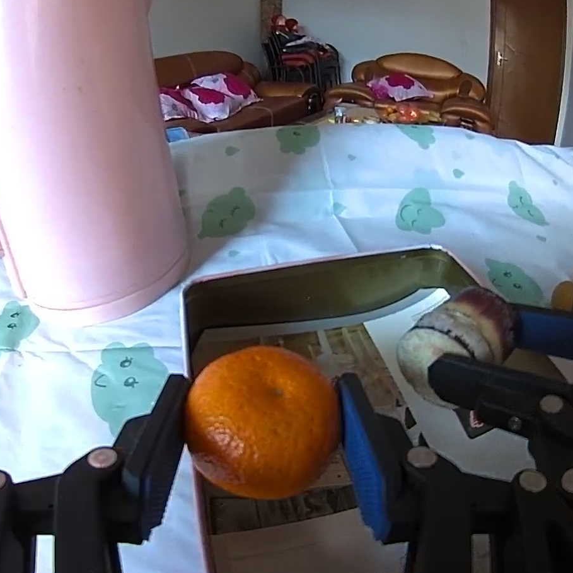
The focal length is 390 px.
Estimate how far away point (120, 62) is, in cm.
17.8
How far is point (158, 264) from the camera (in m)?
0.25
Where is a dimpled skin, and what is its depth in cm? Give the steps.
Position in the image: (261, 408)
Endpoints: (185, 422), (340, 422)
Apparent size = 340 - 185 = 155 px
Physical size ≈ 4.1 cm
Distance from the camera = focal length * physical size / apparent size = 390 * 4.1 / 155 = 10.3 cm
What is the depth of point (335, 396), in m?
0.10
